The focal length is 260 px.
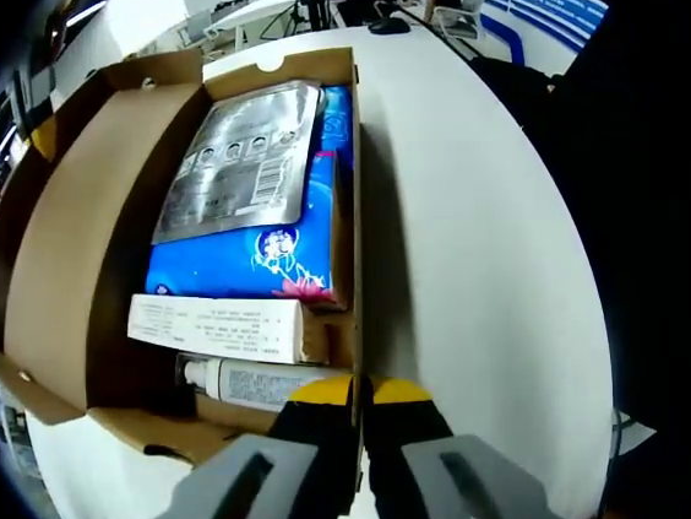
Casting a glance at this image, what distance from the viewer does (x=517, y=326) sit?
151mm

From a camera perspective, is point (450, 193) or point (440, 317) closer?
point (440, 317)

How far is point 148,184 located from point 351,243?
0.17 metres

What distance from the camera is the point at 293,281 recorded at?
0.417 feet

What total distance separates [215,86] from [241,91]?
31 millimetres

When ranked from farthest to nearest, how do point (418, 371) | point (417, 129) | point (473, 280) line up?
point (417, 129)
point (473, 280)
point (418, 371)

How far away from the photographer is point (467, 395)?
0.452 ft

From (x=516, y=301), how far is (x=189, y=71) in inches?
14.03

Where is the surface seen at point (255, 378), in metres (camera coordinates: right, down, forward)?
(-0.053, 0.069, 0.133)

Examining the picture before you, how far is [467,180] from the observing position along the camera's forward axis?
0.678ft

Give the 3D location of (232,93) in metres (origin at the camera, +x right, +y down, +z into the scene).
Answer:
(-0.117, -0.168, 0.206)

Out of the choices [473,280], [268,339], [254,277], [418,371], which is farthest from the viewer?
[473,280]

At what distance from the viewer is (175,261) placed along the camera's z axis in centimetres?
14.1

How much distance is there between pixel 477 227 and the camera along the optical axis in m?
0.19

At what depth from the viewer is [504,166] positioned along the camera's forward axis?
21.2 cm

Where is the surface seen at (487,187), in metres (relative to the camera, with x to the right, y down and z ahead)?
(0.127, -0.066, 0.203)

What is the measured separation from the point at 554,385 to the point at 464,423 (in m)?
0.08

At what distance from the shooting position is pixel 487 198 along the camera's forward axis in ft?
0.65

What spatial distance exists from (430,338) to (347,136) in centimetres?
15.3

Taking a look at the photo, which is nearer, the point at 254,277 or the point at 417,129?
the point at 254,277

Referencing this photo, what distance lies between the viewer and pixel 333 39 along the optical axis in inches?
15.86

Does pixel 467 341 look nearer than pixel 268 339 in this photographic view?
No

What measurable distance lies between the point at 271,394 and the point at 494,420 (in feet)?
0.47
